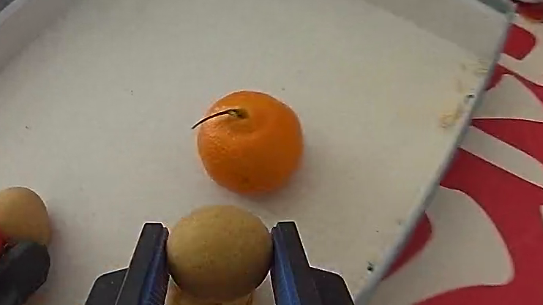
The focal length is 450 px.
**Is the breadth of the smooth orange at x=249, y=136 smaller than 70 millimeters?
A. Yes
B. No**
A

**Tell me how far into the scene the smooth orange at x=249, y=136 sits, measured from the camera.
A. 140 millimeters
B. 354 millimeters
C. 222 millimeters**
A

